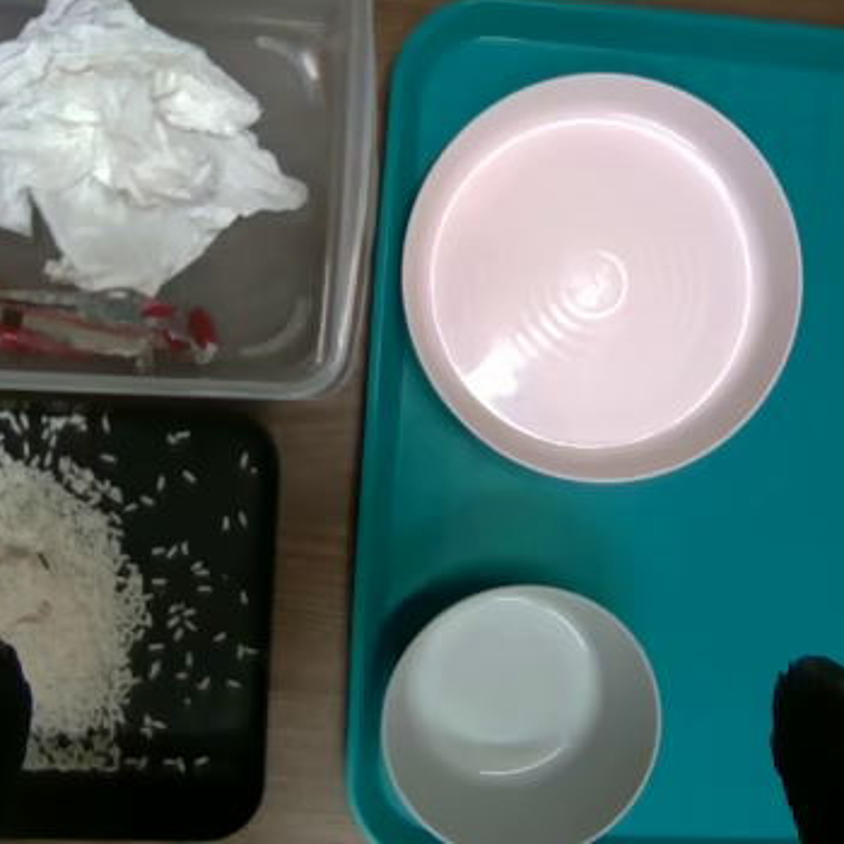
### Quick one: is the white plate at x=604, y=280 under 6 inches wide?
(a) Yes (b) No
(b)

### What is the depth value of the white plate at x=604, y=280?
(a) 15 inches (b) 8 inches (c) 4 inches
(a)

